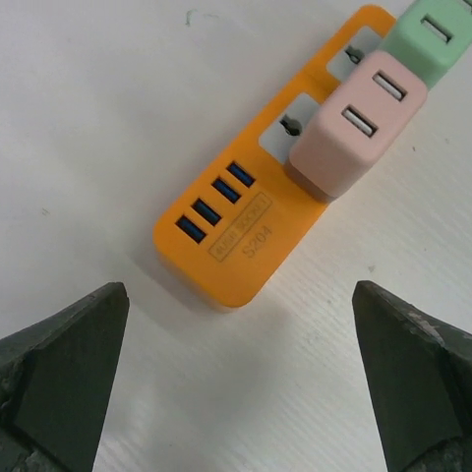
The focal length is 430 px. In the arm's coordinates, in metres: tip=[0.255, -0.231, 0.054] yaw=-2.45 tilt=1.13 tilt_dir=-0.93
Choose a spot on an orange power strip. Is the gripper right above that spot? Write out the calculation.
Orange power strip: at (231, 228)
Where the gripper would land: (236, 295)
Offset right in the image: about -0.002 m
Offset up in the image: about 0.026 m
Image right, in the arm's axes = (cos(yaw), sin(yaw)) = (cos(-2.45), sin(-2.45)) = (-0.770, -0.638)
Image up, in the arm's axes = (-sin(yaw), cos(yaw)) = (0.638, -0.770)
Move = offset right * image right + offset up * image up = -0.002 * (-0.770, -0.638) + 0.026 * (0.638, -0.770) = (0.018, -0.019) m
Target = tip + move = (0.255, -0.231) + (0.018, -0.019) = (0.273, -0.250) m
Distance to move = sqrt(0.018^2 + (-0.019)^2) = 0.026 m
Lined up (within 0.02 m)? 0.026 >= 0.02, so no
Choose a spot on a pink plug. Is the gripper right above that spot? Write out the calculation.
Pink plug: at (359, 122)
Where the gripper would land: (236, 295)
Offset right in the image: about 0.036 m
Offset up in the image: about 0.050 m
Image right, in the arm's axes = (cos(yaw), sin(yaw)) = (cos(-2.45), sin(-2.45)) = (-0.770, -0.638)
Image up, in the arm's axes = (-sin(yaw), cos(yaw)) = (0.638, -0.770)
Move = offset right * image right + offset up * image up = 0.036 * (-0.770, -0.638) + 0.050 * (0.638, -0.770) = (0.004, -0.061) m
Target = tip + move = (0.255, -0.231) + (0.004, -0.061) = (0.259, -0.292) m
Distance to move = sqrt(0.004^2 + (-0.061)^2) = 0.061 m
Lined up (within 0.02 m)? 0.061 >= 0.02, so no
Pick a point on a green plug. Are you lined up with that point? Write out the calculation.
Green plug: at (440, 25)
Where the gripper would land: (236, 295)
Offset right in the image: about 0.068 m
Offset up in the image: about 0.090 m
Image right, in the arm's axes = (cos(yaw), sin(yaw)) = (cos(-2.45), sin(-2.45)) = (-0.770, -0.638)
Image up, in the arm's axes = (-sin(yaw), cos(yaw)) = (0.638, -0.770)
Move = offset right * image right + offset up * image up = 0.068 * (-0.770, -0.638) + 0.090 * (0.638, -0.770) = (0.005, -0.113) m
Target = tip + move = (0.255, -0.231) + (0.005, -0.113) = (0.260, -0.344) m
Distance to move = sqrt(0.005^2 + (-0.113)^2) = 0.113 m
Lined up (within 0.02 m)? 0.113 >= 0.02, so no
